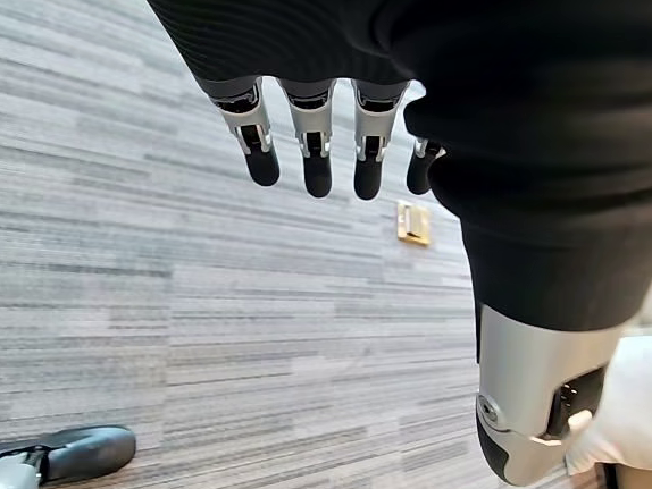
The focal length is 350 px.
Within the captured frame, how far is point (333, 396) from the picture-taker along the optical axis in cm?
69.8

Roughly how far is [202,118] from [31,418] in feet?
1.80

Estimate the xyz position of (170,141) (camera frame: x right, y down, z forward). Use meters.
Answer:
(-0.279, -0.186, 0.662)

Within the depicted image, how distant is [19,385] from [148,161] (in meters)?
0.38

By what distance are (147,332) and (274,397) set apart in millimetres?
244

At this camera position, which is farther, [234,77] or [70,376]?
[70,376]

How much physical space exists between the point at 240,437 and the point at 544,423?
63.4cm

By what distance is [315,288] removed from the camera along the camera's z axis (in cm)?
73.4

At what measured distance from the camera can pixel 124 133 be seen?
2.067 ft

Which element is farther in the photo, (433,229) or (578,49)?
(433,229)

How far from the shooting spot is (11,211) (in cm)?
52.7

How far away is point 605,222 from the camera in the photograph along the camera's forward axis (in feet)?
0.15

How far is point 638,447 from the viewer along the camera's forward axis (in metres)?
0.89

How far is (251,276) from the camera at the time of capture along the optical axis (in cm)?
66.9

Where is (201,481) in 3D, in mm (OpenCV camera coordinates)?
(-194, 373, 546)

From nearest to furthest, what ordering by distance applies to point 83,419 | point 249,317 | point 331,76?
point 331,76, point 83,419, point 249,317

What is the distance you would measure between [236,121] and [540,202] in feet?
0.41

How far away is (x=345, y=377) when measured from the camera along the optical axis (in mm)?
723

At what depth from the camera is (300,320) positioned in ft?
2.29

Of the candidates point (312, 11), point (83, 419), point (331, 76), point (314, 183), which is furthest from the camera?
point (83, 419)

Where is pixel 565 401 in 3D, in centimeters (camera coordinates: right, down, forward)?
(4.1, 2.7, 5.7)

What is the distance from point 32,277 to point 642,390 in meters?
1.40

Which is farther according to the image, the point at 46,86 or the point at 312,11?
the point at 46,86
